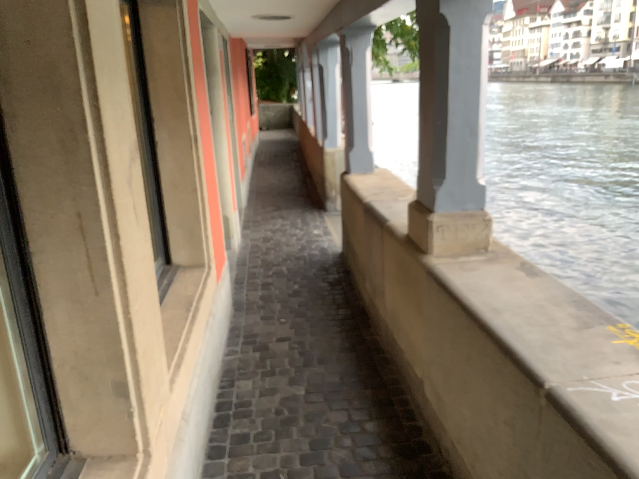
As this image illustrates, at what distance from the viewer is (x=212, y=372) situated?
261cm

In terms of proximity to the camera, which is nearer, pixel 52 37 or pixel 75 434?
pixel 52 37

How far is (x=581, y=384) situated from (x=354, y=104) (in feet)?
11.1

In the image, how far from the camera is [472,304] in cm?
186

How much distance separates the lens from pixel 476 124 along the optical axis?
2299mm

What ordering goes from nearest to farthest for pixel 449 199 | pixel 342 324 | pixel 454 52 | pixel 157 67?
pixel 454 52 < pixel 449 199 < pixel 157 67 < pixel 342 324

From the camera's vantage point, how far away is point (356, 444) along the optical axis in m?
2.26

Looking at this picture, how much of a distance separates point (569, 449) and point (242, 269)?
3543mm

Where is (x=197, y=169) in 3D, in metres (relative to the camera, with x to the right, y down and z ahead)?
(-0.61, -0.37, 2.82)

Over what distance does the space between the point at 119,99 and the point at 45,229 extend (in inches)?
14.7

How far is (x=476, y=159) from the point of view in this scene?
7.66 ft

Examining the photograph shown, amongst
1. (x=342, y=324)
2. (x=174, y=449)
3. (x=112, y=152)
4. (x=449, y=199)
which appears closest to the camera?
(x=112, y=152)

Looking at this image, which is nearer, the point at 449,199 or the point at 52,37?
the point at 52,37

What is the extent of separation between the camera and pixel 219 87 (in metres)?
4.53

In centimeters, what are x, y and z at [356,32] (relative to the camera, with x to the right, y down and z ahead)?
(33, -162, 418)

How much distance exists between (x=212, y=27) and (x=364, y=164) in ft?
5.36

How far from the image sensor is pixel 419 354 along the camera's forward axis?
2.41 meters

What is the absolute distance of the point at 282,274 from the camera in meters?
4.42

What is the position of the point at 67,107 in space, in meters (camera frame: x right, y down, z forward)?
(-0.56, -0.30, 1.22)

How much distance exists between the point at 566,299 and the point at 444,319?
0.43 meters

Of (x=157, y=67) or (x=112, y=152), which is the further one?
(x=157, y=67)

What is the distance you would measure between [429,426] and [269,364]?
98 centimetres

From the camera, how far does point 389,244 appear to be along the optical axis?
2887 mm
